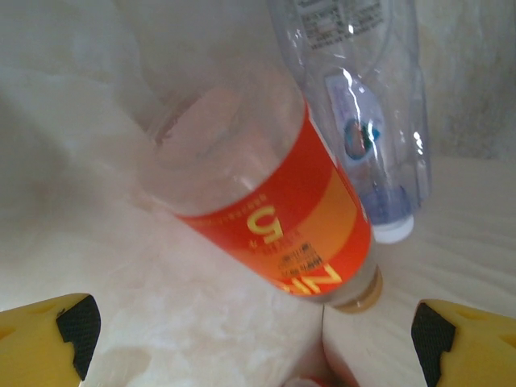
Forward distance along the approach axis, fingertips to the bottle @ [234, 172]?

0.8 centimeters

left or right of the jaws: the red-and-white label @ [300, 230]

right

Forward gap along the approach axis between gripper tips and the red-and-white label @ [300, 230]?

1.6 centimeters

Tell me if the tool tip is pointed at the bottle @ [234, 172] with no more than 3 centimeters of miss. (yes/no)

no

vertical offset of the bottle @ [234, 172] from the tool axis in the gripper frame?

4.1 centimeters up

